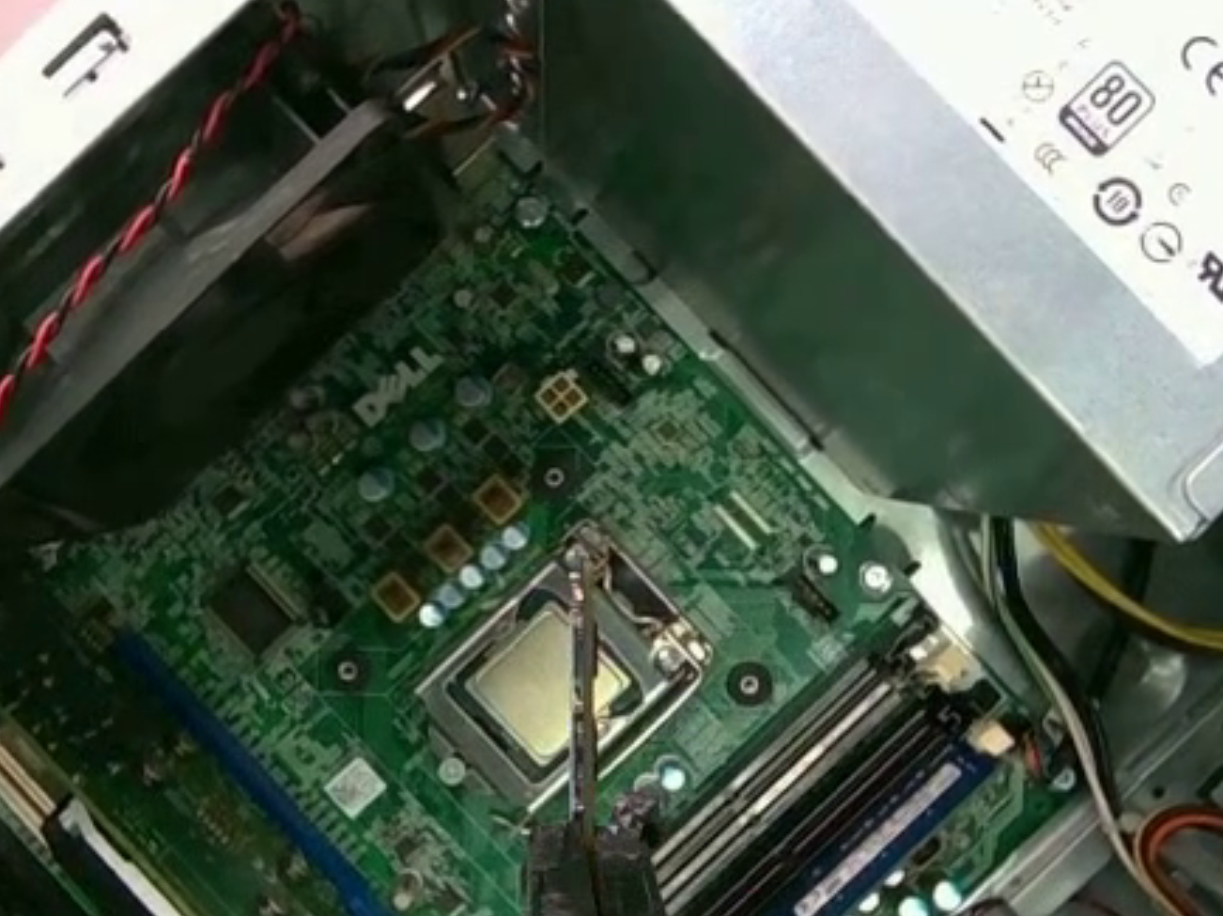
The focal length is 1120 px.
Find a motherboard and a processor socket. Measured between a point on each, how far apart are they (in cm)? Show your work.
Motherboard: at (291, 686), depth ≈ 29.7 cm
Processor socket: at (500, 694), depth ≈ 29.0 cm
Offset across the image ≈ 5.6 cm
Depth offset = 29.7 − 29.0 = 0.7 cm
Total distance = √(offset across the image² + depth offset²) = √(5.6² + 0.7²) = 5.6 cm
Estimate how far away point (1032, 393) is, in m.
0.155
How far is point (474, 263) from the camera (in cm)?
29.9
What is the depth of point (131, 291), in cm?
15.5
